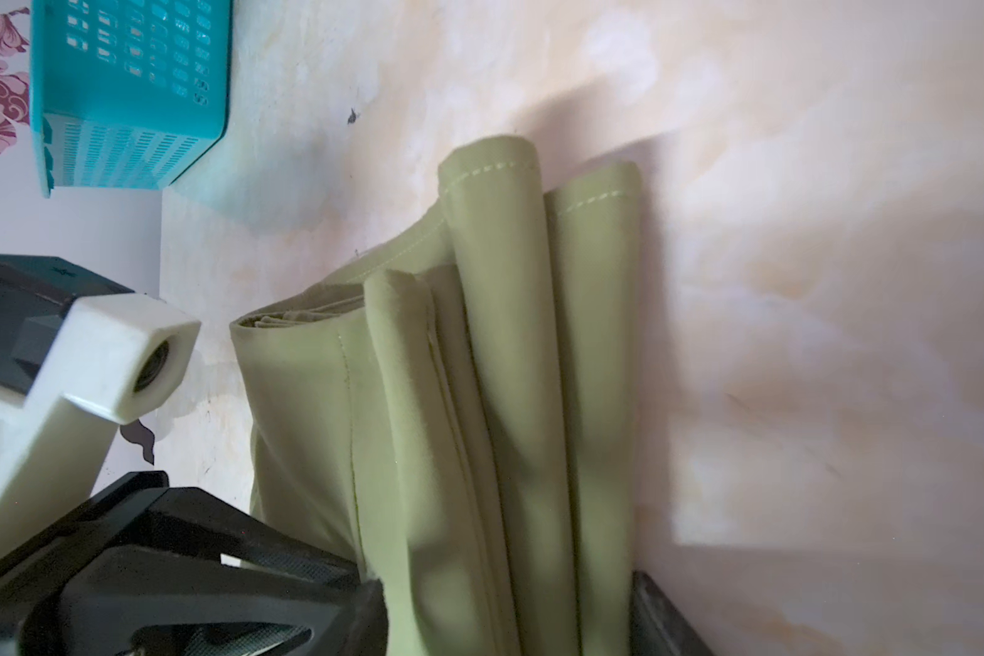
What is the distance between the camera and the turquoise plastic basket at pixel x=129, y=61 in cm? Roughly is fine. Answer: 28 cm
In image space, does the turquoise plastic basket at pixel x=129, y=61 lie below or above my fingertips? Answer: above
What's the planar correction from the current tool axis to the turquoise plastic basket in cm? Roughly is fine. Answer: left 25 cm, up 13 cm
